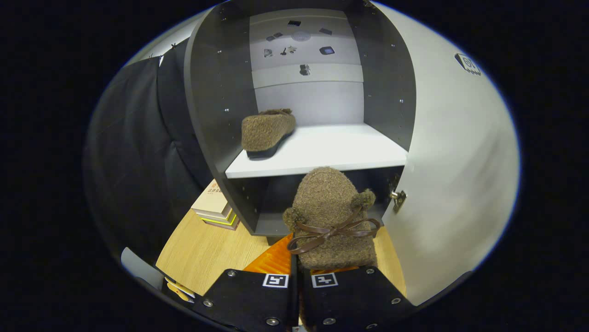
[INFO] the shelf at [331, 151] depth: 27.5 cm
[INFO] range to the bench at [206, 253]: 35.9 cm
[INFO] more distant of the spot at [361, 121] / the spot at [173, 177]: the spot at [173, 177]
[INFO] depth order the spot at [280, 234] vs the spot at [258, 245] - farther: the spot at [258, 245]
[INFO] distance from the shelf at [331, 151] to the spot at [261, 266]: 24.3 cm
